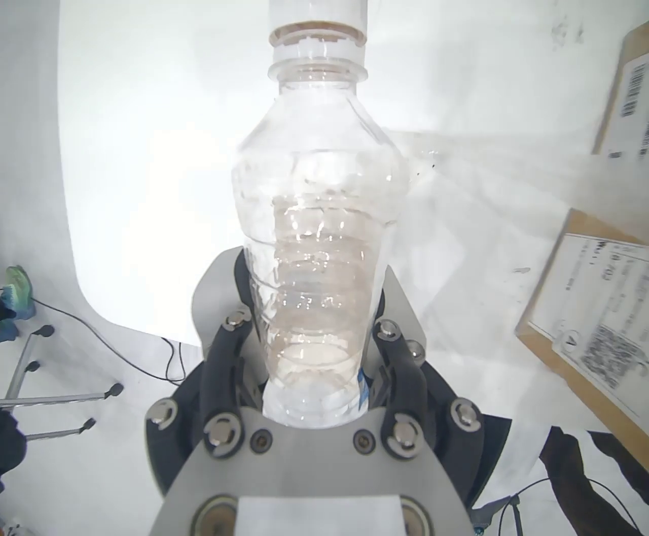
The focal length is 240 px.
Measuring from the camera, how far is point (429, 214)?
0.185 meters

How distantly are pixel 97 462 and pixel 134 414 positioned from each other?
29.73 inches

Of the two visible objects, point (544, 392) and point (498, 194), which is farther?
point (544, 392)

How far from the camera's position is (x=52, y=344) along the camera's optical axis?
1201 millimetres

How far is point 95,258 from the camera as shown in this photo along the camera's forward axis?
24.9 cm

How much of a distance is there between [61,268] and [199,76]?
137.6cm

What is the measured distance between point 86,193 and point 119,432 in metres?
1.775

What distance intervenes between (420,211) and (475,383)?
0.175m

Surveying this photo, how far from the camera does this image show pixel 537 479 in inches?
39.79

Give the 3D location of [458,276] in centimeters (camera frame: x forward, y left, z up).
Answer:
(19.6, -11.7, -0.6)

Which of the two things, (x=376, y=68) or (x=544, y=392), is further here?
(x=544, y=392)

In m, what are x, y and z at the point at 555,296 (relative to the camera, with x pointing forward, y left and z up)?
(0.172, -0.181, -0.020)

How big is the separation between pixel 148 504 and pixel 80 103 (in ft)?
7.837

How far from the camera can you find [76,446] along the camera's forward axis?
4.859ft

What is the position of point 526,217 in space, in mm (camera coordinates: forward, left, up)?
(175, -159, 39)

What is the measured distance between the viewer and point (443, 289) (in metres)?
0.201

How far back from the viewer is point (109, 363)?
1.166 meters

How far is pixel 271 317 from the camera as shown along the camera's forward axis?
0.292 feet

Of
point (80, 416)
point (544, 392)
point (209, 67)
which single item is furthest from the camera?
point (80, 416)

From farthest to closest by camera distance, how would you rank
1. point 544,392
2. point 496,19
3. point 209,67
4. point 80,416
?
point 80,416, point 544,392, point 209,67, point 496,19

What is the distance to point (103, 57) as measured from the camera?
7.28 inches

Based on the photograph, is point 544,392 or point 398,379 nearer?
point 398,379

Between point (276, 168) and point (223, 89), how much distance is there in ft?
0.549
